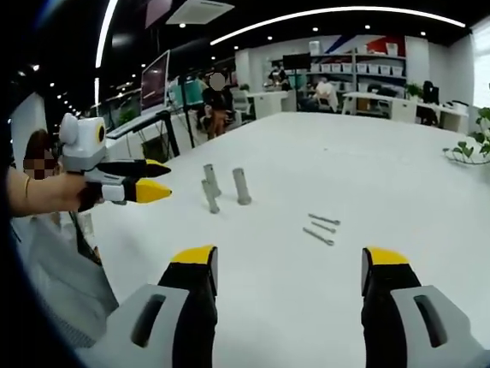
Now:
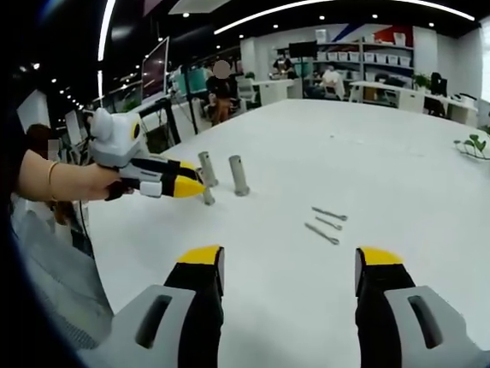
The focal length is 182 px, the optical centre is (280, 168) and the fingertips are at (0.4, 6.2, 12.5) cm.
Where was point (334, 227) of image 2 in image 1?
[329, 230]
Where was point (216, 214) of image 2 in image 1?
[220, 221]
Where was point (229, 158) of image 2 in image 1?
[233, 171]
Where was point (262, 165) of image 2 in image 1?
[262, 177]
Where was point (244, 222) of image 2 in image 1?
[246, 228]
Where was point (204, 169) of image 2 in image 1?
[209, 181]
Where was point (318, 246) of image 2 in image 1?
[315, 248]
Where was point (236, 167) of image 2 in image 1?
[239, 178]
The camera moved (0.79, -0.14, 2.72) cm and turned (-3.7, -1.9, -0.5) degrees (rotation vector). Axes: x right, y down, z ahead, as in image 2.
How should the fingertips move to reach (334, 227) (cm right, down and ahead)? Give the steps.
Match in image 1: (329, 230)
Lens distortion: small
Without the rotation = (329, 230) rotated by (3.7, 1.9, 0.5) degrees = (334, 218)
Parallax in y = 218 − 227 = -9 px, too small to triangulate
Depth by eye ≈ 21.7 cm
Right of the camera ≈ 6.9 cm
Down from the camera ≈ 7.4 cm
From the fingertips = (right, down, depth) − fingertips = (6.9, 7.4, 21.7) − (0.4, 6.2, 12.5) = (6.5, 1.2, 9.2) cm
Between the fingers? no
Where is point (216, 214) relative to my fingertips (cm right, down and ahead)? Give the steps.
Match in image 1: (220, 221)
Lens distortion: small
Without the rotation = (220, 221) rotated by (3.7, 1.9, 0.5) degrees = (227, 208)
Parallax in x = 227 − 216 = 11 px
Pixels from centre = 227 − 280 = -53 px
Depth = (focal length × move right − pixels from centre × move ahead) ÷ parallax = (182 × 0.79 − (-53) × 2.72) ÷ 11 = (143.78 − (-144.16)) ÷ 11 = 287.94 ÷ 11 = 26.2 cm
Right of the camera ≈ -9.8 cm
Down from the camera ≈ 7.0 cm
From the fingertips = (right, down, depth) − fingertips = (-9.8, 7.0, 26.2) − (0.4, 6.2, 12.5) = (-10.2, 0.8, 13.7) cm
Between the fingers? no
